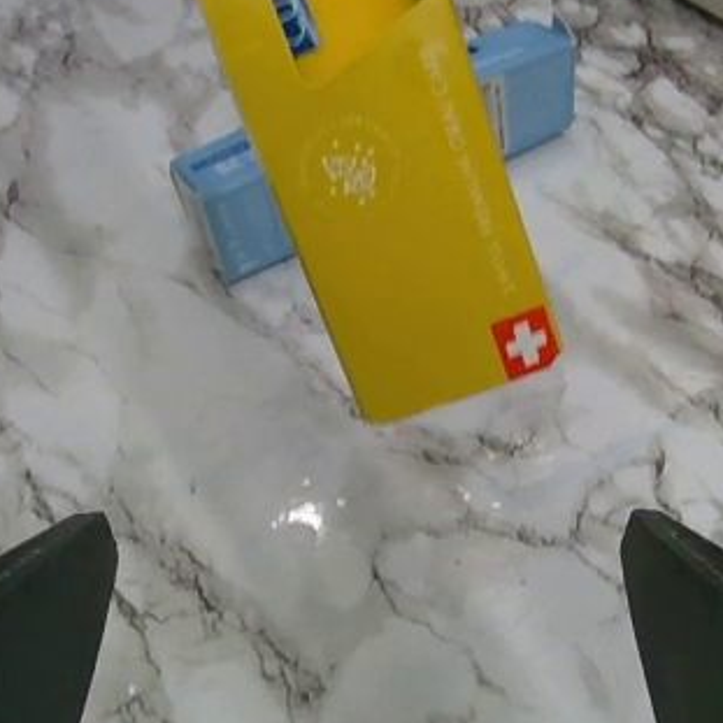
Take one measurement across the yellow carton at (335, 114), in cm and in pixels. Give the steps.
Real size ≈ 3.7 cm
Edge pixels: (253, 142), (473, 69)
Apparent size = sqrt((473 - 253)^2 + (142 - 69)^2) = 232 px
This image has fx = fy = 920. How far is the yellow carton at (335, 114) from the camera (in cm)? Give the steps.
Distance = focal length * real size / apparent size = 920 * 3.7 / 232 = 14.7 cm
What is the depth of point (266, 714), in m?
0.248
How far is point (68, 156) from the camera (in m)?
0.394
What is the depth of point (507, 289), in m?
0.149
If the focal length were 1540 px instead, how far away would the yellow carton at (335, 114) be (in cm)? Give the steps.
Distance = focal length * real size / apparent size = 1540 * 3.7 / 232 = 24.6 cm
